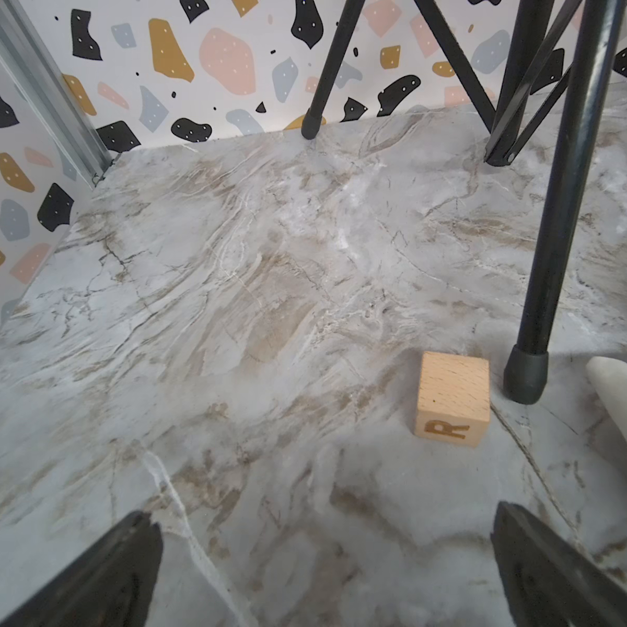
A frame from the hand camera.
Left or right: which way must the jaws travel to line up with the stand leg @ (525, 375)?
Right.
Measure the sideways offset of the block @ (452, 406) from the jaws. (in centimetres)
Right 5 cm.
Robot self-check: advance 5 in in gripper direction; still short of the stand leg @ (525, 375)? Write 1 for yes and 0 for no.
0
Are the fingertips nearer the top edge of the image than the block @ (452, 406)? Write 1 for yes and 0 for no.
0.
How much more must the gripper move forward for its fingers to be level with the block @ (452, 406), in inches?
2 in.
